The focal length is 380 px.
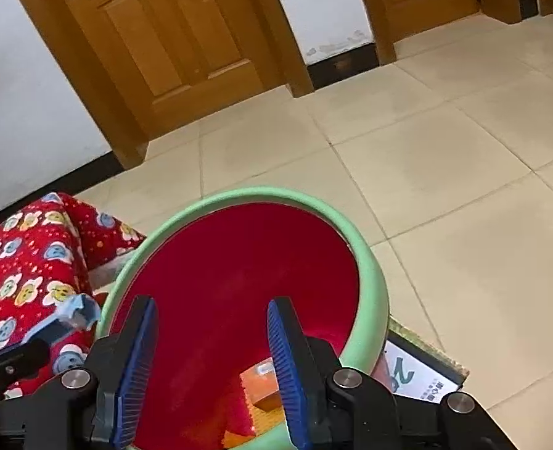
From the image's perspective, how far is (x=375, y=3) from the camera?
1.458 m

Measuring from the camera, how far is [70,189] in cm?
174.4

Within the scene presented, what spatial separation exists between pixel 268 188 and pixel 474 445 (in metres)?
0.275

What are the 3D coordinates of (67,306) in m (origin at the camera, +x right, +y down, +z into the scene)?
(-0.117, 0.048, 0.189)

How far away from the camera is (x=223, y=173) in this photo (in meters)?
1.420

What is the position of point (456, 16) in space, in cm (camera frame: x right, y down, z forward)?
(108.5, -115.4, 177.6)

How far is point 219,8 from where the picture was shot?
1.539 metres

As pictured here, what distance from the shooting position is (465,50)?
59.81 inches

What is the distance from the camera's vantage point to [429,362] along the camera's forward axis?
40.7 centimetres

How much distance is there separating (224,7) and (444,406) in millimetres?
1815

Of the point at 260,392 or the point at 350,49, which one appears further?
the point at 350,49

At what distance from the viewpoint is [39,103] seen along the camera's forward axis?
143.9cm

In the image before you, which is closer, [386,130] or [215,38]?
[386,130]

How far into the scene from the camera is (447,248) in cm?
86.3

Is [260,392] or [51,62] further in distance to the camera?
[51,62]

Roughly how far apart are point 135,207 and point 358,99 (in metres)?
1.015

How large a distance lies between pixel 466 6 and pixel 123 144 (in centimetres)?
206.2

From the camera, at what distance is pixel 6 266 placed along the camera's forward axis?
0.359 m

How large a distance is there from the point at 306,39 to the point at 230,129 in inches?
20.95

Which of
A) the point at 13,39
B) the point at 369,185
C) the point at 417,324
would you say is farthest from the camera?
the point at 13,39

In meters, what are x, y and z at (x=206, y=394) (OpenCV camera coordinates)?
(-0.074, 0.193, 0.398)

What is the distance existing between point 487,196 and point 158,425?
0.951 m

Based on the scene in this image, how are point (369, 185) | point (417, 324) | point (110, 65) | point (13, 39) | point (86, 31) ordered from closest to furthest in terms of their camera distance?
1. point (417, 324)
2. point (369, 185)
3. point (13, 39)
4. point (86, 31)
5. point (110, 65)
